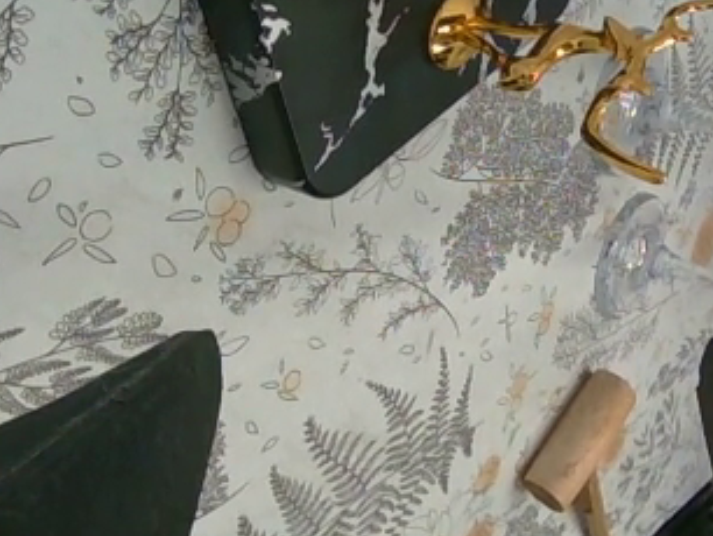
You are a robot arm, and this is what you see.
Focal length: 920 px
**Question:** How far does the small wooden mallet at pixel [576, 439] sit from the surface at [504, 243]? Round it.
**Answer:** 13 cm

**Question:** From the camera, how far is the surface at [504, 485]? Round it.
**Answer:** 44 cm

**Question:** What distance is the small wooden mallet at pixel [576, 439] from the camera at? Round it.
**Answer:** 45 cm

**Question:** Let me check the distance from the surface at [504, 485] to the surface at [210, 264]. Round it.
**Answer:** 24 cm

